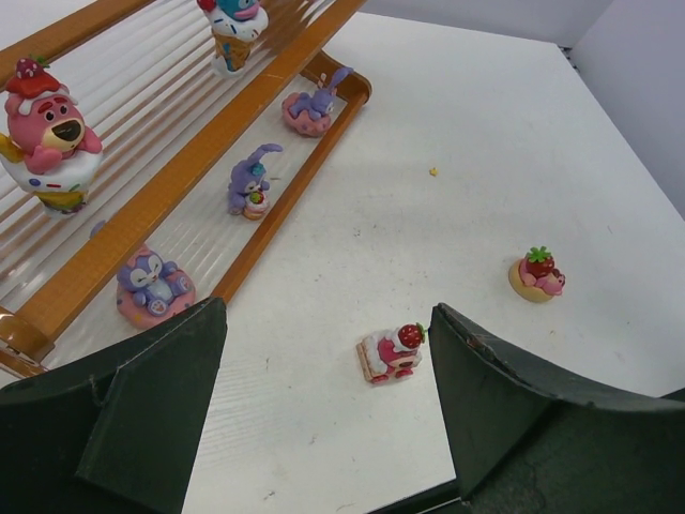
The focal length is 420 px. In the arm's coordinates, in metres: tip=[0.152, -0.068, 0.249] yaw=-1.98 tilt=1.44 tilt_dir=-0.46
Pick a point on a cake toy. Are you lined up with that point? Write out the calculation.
Cake toy: at (536, 278)
Where the gripper would land, going straight down: (241, 425)
Gap right in the picture ≈ 0.318 m
Gap up in the picture ≈ 0.180 m
Picture right, in the arm's axes = (cos(yaw), sin(yaw)) = (cos(-1.98), sin(-1.98)) = (-0.398, -0.917)
Picture up, in the arm's axes = (-sin(yaw), cos(yaw)) = (0.917, -0.398)
Move = gap right × picture right + gap up × picture up = 0.318 × (-0.398, -0.917) + 0.180 × (0.917, -0.398) = (0.038, -0.363) m
Goal = tip + move = (0.152, -0.068) + (0.038, -0.363) = (0.190, -0.431) m
Distance to move = √(0.038² + (-0.363)²) = 0.365 m
Lined up (within 0.02 m)? 0.365 ≥ 0.02, so no
